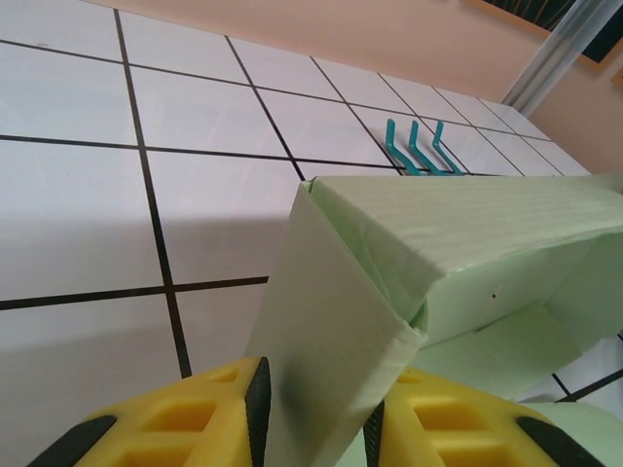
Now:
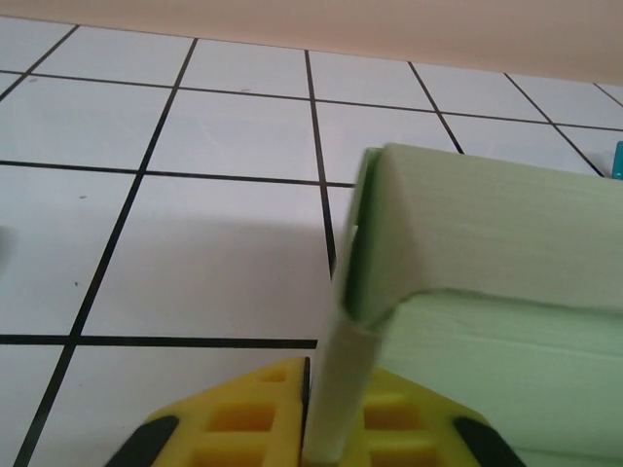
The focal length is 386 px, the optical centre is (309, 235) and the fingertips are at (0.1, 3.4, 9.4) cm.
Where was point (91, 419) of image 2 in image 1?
out of view
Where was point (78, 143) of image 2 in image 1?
out of view
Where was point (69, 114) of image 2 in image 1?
out of view
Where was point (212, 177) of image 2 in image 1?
[4, 138]
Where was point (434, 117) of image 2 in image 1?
[250, 91]
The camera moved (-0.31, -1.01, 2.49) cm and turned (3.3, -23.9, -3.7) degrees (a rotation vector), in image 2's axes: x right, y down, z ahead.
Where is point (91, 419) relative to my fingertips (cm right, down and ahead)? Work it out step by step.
Same point in image 1: out of view, so can't triangulate
Depth ≈ 12.1 cm
Right of the camera = (x - centre x) * depth / focal length = (91 - 309) * 12.1 / 386 = -6.8 cm
Down from the camera = (y - centre y) * depth / focal length = (419 - 235) * 12.1 / 386 = 5.8 cm
From the fingertips = (right, down, depth) - fingertips = (-6.8, 5.8, 12.1) - (0.1, 3.4, 9.4) = (-6.9, 2.4, 2.7) cm
If I closed now, would that point be between the fingertips? no
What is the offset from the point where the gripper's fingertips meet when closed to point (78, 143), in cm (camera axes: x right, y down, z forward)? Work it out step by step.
Same point in image 1: out of view, so can't triangulate
Depth ≈ 21.7 cm
Right of the camera ≈ -13.2 cm
Down from the camera ≈ -5.2 cm
From the fingertips = (right, down, depth) - fingertips = (-13.2, -5.2, 21.7) - (0.1, 3.4, 9.4) = (-13.3, -8.6, 12.3) cm
If I closed now, would that point be between the fingertips? no
